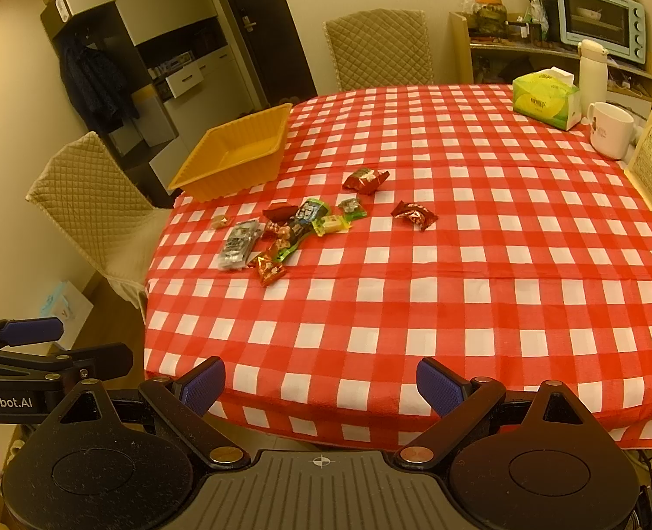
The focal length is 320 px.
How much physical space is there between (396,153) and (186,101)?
242.5cm

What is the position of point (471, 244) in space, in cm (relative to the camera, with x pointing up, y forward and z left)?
(2.6, 35.4, -17.0)

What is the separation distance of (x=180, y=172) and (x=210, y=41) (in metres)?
2.942

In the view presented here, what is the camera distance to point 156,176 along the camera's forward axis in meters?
2.103

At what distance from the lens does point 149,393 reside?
0.249 ft

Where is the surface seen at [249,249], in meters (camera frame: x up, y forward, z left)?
(0.022, 0.437, 0.104)

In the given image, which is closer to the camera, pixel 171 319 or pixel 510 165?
pixel 171 319

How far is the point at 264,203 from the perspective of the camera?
1.704 feet

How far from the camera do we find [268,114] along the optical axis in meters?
0.686

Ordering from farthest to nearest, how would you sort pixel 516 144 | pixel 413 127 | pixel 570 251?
pixel 413 127 > pixel 516 144 > pixel 570 251

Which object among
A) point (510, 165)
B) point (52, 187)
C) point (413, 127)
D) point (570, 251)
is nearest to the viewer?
point (570, 251)

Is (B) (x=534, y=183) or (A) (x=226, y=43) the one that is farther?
(A) (x=226, y=43)

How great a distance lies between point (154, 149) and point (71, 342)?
61.31 inches

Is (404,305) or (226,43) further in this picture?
(226,43)

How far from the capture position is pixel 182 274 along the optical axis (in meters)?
0.451

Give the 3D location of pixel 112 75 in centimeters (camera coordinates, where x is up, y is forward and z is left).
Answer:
(137.0, 164.5, 149.3)

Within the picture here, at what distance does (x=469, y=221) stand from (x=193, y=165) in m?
0.526

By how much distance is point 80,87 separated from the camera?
4.891 ft

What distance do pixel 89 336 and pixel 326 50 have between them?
212.7 cm

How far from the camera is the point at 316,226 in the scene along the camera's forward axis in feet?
1.401

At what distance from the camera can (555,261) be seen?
11.91 inches

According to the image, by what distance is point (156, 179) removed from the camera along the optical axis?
211.6 cm

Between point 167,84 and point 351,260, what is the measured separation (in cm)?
244.3
